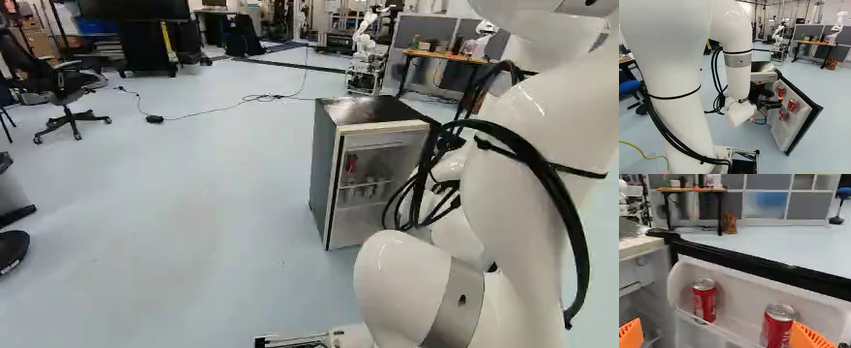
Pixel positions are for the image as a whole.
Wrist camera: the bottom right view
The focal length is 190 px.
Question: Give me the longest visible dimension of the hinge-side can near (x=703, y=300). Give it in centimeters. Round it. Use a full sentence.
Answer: The estimated length of the hinge-side can near (x=703, y=300) is 10 centimeters.

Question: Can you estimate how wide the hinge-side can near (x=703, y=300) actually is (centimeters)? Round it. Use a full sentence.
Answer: The width across the hinge-side can near (x=703, y=300) works out to 5 centimeters.

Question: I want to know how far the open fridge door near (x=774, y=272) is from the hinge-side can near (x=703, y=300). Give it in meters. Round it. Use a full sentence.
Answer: The distance of the open fridge door near (x=774, y=272) from the hinge-side can near (x=703, y=300) is about 0.17 meters.

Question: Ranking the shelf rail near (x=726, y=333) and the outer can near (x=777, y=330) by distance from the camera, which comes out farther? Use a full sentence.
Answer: Between the shelf rail near (x=726, y=333) and the outer can near (x=777, y=330), the more distant from the lens is the shelf rail.

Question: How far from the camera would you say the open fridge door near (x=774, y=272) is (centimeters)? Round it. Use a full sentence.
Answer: The range from the camera to the open fridge door near (x=774, y=272) is 36 centimeters.

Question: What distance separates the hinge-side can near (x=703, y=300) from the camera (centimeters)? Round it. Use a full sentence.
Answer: From the lens, the hinge-side can near (x=703, y=300) is about 42 centimeters away.

